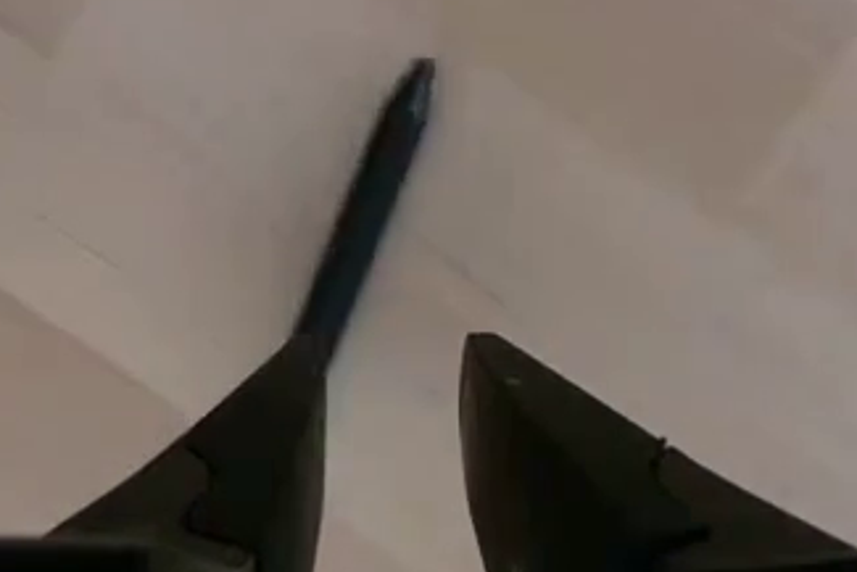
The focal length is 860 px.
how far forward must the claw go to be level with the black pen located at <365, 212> 7.1 centimeters.
